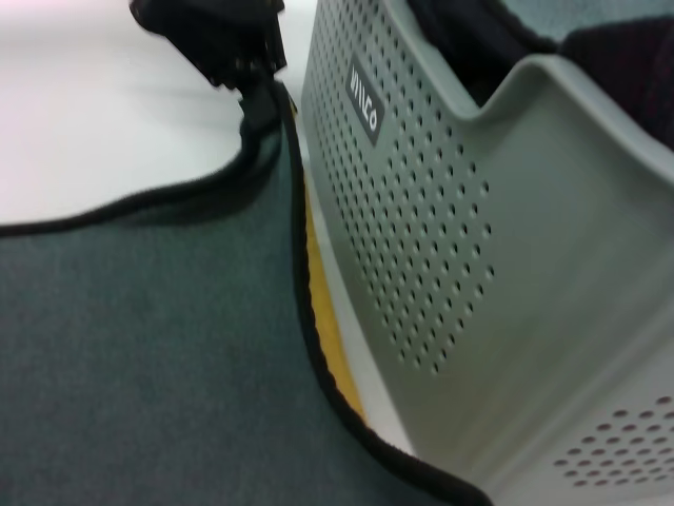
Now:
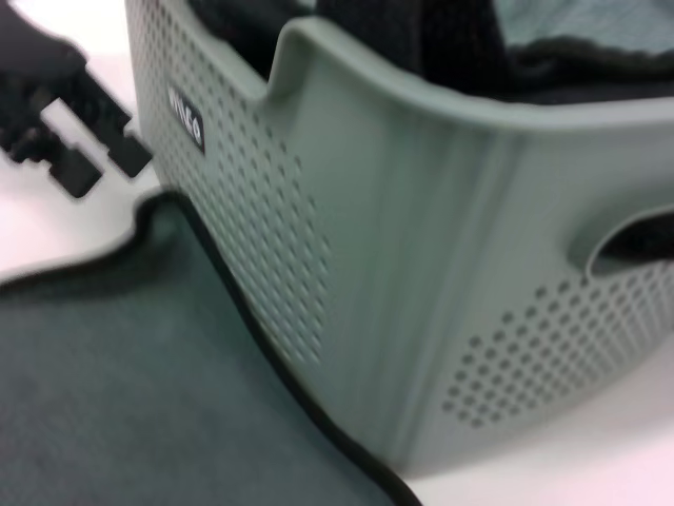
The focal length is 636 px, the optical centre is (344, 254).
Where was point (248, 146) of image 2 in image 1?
[429, 153]
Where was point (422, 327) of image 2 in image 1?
[571, 385]
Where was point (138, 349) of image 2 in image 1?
[260, 311]
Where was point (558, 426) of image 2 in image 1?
[652, 505]
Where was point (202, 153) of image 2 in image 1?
[372, 144]
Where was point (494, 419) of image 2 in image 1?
[597, 484]
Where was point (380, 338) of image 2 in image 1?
[519, 381]
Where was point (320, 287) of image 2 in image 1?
[466, 311]
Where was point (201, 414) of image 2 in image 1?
[306, 391]
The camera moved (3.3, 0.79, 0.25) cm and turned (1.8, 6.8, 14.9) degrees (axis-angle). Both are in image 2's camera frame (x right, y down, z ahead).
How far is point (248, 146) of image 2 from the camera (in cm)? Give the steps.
In image 1: (429, 153)
Lens distortion: small
Corrected for the turn = (429, 153) rotated by (-1.8, -6.8, -14.9) degrees = (328, 165)
Parallax in x = 328 - 248 = 80 px
Pixels from centre = 328 - 344 = -16 px
Depth = (focal length * move right - pixels from centre * move ahead) / parallax = (636 * 3.3 - (-16) * 0.25) / 80 = (2098.8 - (-4)) / 80 = 2102.8 / 80 = 26.3 cm
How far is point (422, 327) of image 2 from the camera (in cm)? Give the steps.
In image 1: (571, 385)
Lens distortion: small
Corrected for the turn = (571, 385) rotated by (-1.8, -6.8, -14.9) degrees = (518, 349)
Parallax in x = 518 - 422 = 96 px
Pixels from centre = 518 - 344 = 174 px
Depth = (focal length * move right - pixels from centre * move ahead) / parallax = (636 * 3.3 - 174 * 0.25) / 96 = (2098.8 - 43.5) / 96 = 2055.3 / 96 = 21.4 cm
